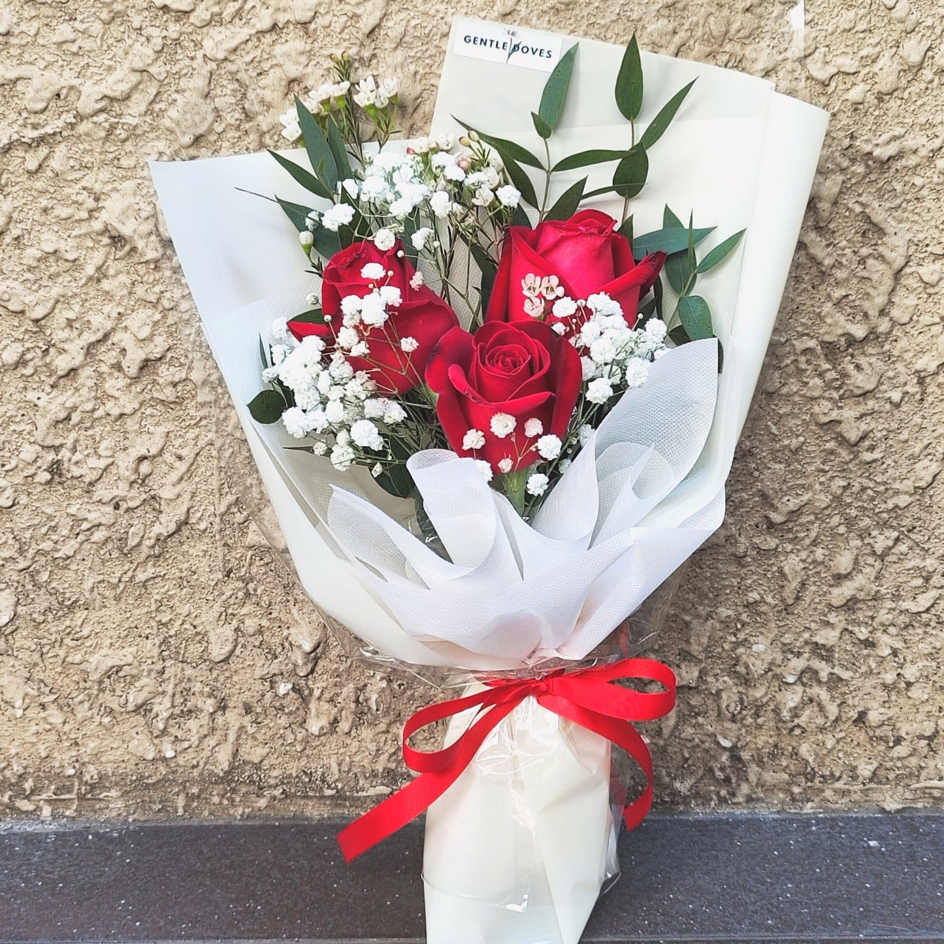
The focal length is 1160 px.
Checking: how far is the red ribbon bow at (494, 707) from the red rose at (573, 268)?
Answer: 195 mm
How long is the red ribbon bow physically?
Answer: 164 mm
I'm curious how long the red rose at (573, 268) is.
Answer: 70 mm
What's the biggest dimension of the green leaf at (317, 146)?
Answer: 45 mm
